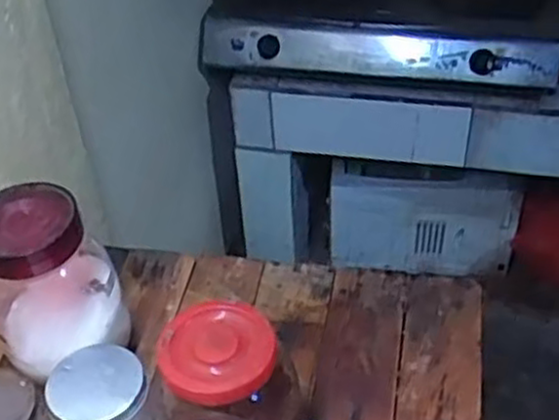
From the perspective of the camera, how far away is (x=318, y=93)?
1.535 m

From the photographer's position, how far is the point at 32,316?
2.442 ft

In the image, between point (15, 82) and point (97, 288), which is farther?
point (15, 82)

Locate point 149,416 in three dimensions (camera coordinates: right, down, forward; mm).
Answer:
(-120, 191, 688)

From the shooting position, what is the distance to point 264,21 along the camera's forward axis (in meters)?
1.520

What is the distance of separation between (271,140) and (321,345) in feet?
2.875

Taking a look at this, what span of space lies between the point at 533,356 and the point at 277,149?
2.424 feet

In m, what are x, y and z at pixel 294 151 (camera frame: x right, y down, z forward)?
(0.032, -0.125, 1.641)

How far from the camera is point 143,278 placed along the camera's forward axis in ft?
3.000

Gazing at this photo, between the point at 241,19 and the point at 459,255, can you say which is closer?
the point at 241,19

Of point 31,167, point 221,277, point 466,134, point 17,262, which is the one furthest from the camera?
point 466,134

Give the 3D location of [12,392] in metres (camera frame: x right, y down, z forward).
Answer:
(-0.226, 0.154, 0.633)

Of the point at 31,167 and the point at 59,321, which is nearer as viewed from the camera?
the point at 59,321

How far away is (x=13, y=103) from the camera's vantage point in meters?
0.953

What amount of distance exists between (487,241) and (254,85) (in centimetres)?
70.5

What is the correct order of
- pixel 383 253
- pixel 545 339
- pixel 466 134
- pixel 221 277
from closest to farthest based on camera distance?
pixel 221 277 < pixel 466 134 < pixel 545 339 < pixel 383 253

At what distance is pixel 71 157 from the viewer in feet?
3.589

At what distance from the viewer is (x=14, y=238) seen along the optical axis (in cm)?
67.8

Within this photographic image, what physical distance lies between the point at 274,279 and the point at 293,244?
977 millimetres

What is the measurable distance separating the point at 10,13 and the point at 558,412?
4.305 ft

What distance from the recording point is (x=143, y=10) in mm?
1534

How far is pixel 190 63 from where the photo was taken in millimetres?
1582

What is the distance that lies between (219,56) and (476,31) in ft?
1.688
